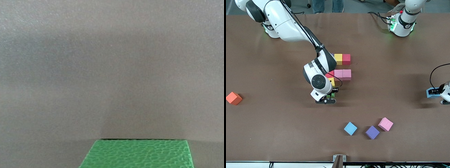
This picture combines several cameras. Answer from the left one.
I need the actual distance from the point at <157, 29> to the point at <14, 158>, not the on-screen one. -> 13.3 centimeters.
Report the depth value at the point at <146, 161>. -> 13.5 centimeters.
Out of the point at <14, 158> and the point at <145, 55>, which is closer in? -> The point at <145, 55>.
Work out how far the point at <115, 91> is from the camera's viewpoint. -> 16.9 centimeters.
